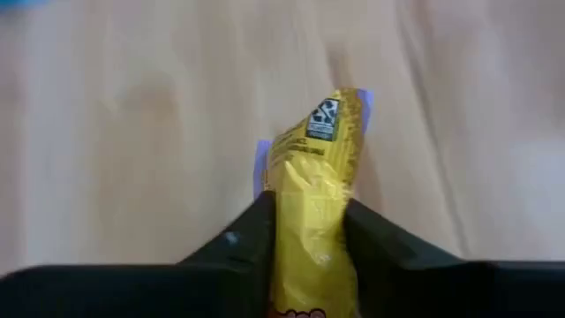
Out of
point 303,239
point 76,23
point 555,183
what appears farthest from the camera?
point 76,23

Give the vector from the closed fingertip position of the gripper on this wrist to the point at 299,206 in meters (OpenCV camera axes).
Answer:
(-0.005, -0.004, -0.025)

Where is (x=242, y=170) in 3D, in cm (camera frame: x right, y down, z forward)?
(-1.9, 0.6, 14.4)

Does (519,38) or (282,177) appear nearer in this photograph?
(282,177)

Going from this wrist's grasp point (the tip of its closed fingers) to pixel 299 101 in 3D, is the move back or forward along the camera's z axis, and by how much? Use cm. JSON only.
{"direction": "forward", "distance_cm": 3.9}

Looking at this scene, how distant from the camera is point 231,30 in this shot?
15.7cm

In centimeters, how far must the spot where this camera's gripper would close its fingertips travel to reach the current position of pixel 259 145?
4.6

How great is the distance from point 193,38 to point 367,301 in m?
0.150

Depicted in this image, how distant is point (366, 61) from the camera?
151 millimetres

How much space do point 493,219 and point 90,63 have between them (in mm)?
223

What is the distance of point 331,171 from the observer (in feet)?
0.293

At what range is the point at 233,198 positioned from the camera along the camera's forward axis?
0.141 meters

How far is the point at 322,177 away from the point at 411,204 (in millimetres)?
72

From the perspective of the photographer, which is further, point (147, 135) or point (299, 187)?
point (147, 135)

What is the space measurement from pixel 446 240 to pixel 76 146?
0.192 metres

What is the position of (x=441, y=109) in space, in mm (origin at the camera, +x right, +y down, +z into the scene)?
(82, -24, 144)

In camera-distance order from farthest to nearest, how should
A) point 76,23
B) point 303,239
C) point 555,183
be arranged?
point 76,23 > point 555,183 > point 303,239

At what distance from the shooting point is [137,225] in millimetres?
141

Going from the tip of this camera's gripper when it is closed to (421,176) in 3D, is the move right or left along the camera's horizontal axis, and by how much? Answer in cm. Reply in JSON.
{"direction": "right", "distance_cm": 5.8}

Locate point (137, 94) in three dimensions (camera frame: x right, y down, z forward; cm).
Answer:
(-7.7, -3.4, 15.3)

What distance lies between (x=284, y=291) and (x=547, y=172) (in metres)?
0.144

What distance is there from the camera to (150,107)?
151 mm

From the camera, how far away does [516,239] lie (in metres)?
0.132

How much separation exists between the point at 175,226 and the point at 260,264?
93 mm

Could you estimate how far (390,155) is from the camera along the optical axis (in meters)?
0.142

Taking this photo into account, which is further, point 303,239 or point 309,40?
point 309,40

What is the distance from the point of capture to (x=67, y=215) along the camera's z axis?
14.3cm
